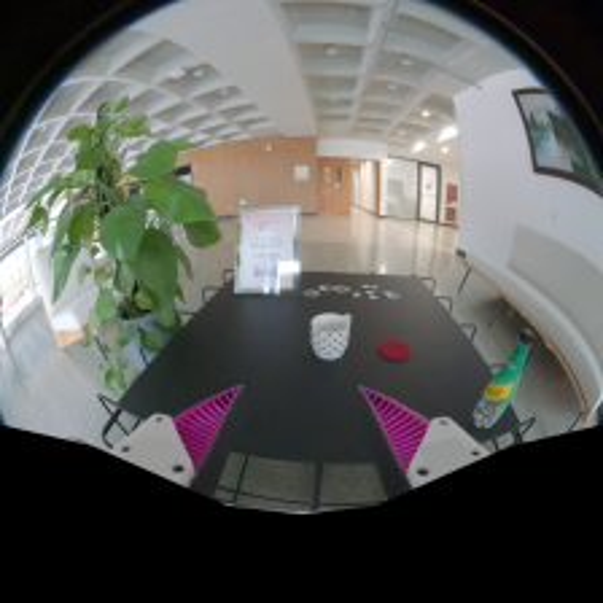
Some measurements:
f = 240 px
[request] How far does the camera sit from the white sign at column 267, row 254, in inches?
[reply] I'd say 34.1 inches.
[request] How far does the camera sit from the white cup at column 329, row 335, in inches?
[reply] I'd say 19.8 inches.
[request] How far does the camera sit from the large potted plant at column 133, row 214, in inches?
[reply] I'd say 17.5 inches.
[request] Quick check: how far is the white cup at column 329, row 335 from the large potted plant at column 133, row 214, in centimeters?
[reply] Close to 56.6 centimeters.
